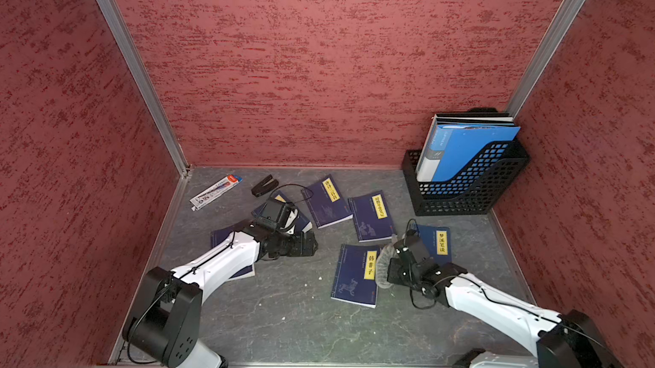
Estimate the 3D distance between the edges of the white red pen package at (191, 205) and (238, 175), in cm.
20.6
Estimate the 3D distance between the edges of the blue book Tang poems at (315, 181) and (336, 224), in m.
0.198
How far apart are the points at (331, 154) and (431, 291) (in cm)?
71.3
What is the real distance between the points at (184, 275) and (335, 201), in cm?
69.2
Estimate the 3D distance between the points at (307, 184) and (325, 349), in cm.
58.0
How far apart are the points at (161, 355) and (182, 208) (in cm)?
75.3
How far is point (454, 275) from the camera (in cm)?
61.6
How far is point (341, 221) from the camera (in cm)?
107.1
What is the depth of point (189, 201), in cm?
110.9
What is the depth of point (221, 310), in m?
0.879
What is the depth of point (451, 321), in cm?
86.6
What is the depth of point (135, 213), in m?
0.955
